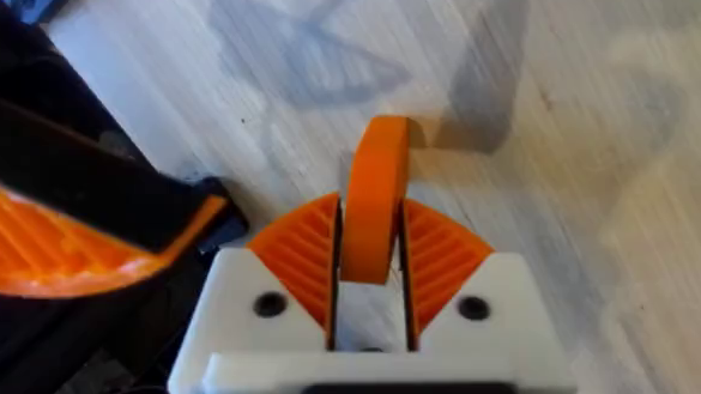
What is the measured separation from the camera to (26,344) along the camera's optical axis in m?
0.195

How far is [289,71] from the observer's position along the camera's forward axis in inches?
9.27

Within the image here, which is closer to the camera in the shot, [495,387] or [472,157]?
[495,387]

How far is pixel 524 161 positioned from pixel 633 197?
0.055 metres

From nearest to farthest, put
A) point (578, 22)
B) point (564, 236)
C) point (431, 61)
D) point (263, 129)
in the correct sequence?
point (578, 22) → point (431, 61) → point (564, 236) → point (263, 129)

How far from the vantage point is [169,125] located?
0.918ft

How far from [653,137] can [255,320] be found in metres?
0.191

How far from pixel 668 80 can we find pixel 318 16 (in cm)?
16.1

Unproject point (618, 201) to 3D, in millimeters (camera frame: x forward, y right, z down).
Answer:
(216, 134, 2)

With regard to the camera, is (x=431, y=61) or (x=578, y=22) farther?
(x=431, y=61)

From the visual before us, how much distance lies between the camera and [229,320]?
12.9 cm

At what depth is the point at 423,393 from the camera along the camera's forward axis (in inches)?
4.23

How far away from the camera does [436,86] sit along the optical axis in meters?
0.216

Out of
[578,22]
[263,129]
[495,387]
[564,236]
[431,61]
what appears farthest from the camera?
[263,129]

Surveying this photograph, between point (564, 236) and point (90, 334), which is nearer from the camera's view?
point (90, 334)

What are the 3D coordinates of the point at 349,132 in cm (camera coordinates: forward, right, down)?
(24.3, -0.1, -3.6)

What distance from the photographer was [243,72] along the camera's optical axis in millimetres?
245

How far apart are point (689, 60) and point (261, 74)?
0.201 m

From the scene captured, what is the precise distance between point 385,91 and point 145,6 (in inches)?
5.59

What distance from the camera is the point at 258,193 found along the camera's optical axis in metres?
0.285

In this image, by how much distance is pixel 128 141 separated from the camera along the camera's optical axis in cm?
30.6

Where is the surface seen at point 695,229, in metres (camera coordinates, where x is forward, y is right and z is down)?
(0.211, 0.170, 0.016)

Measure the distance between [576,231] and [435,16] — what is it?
0.134 meters
